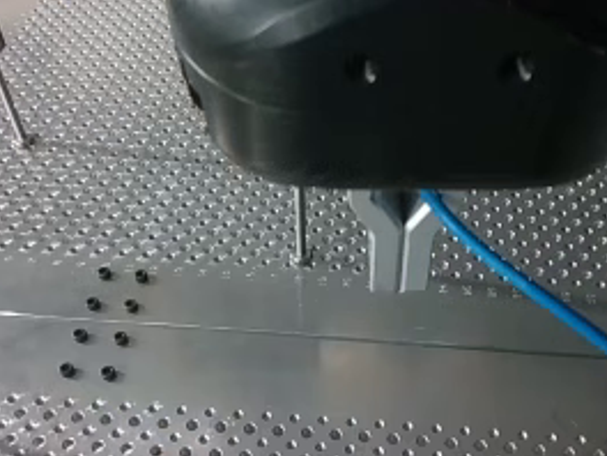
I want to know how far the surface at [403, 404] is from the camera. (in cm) 49.9
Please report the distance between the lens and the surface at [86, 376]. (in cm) 52.1
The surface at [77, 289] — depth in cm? 57.5
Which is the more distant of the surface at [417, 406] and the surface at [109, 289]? surface at [109, 289]
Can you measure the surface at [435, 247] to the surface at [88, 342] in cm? 29.1
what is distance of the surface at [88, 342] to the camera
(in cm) 54.0
